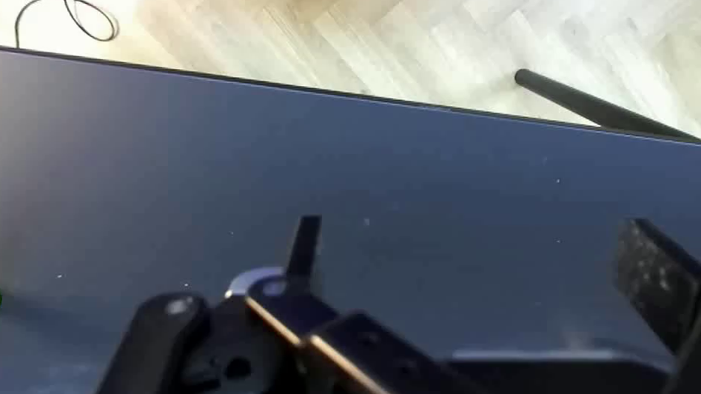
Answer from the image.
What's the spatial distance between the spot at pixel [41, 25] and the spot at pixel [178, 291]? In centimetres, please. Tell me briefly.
roughly 92.9 centimetres
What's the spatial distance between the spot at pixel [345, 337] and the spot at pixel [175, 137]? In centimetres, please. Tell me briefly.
roughly 44.6 centimetres
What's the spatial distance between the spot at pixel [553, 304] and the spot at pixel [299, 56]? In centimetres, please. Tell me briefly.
roughly 85.0 centimetres
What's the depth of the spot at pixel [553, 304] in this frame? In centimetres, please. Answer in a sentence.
I'd say 58.2 centimetres.
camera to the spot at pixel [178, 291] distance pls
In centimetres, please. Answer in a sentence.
The spot at pixel [178, 291] sits about 56.0 centimetres away.
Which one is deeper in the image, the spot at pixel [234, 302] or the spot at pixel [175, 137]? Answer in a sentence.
It would be the spot at pixel [175, 137].
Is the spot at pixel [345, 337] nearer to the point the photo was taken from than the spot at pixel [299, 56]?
Yep
